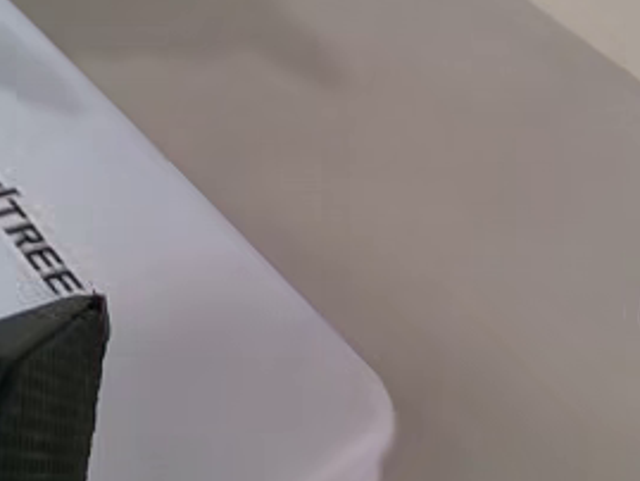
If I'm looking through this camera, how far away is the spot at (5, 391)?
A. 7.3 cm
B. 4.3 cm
A
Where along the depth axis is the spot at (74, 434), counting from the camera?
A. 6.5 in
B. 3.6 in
B
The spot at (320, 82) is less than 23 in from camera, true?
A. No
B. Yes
B
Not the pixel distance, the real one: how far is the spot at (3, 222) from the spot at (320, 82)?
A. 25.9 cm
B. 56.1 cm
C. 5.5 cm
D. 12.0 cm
D
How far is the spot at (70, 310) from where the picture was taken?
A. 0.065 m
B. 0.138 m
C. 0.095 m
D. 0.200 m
C
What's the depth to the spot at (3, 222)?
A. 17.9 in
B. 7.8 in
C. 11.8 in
B
